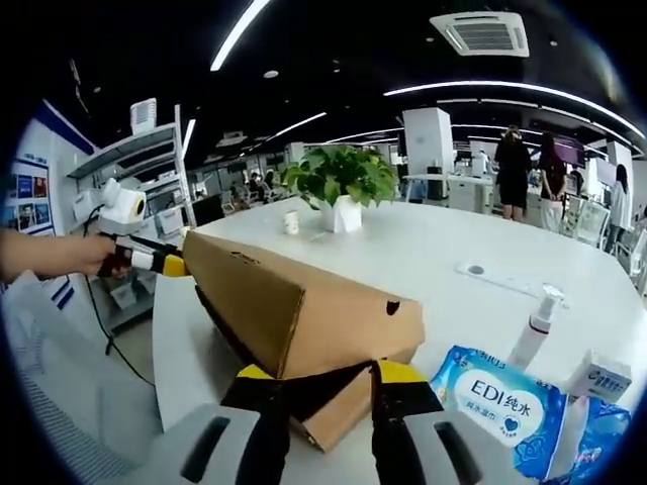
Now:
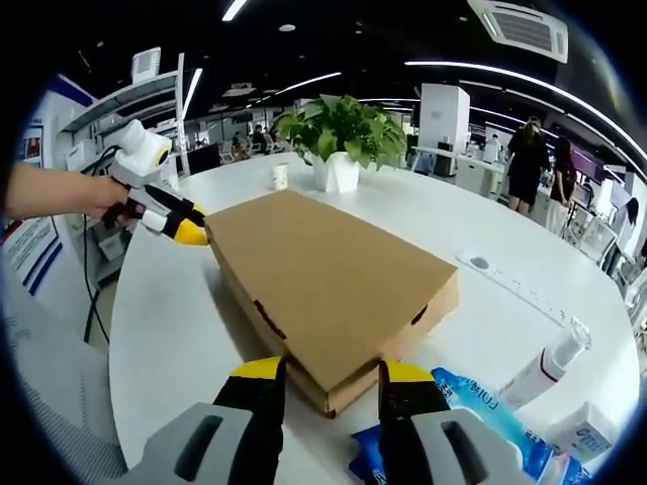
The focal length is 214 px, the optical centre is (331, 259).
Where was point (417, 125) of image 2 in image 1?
[404, 154]
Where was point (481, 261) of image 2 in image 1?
[477, 268]
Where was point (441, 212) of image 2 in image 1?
[438, 235]
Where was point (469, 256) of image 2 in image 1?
[466, 266]
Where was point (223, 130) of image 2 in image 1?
[220, 180]
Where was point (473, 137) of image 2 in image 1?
[459, 155]
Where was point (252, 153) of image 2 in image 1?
[250, 201]
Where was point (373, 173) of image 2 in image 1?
[374, 210]
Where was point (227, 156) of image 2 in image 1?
[228, 206]
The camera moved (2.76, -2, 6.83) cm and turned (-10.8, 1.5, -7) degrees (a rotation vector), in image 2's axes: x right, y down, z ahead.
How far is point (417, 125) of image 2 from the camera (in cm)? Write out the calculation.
Match in image 1: (404, 154)
Lens distortion: too large to triangulate
Estimated depth ~ 462.0 cm
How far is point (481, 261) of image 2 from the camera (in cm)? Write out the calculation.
Match in image 1: (477, 268)
Lens distortion: too large to triangulate
Estimated depth ~ 33.9 cm
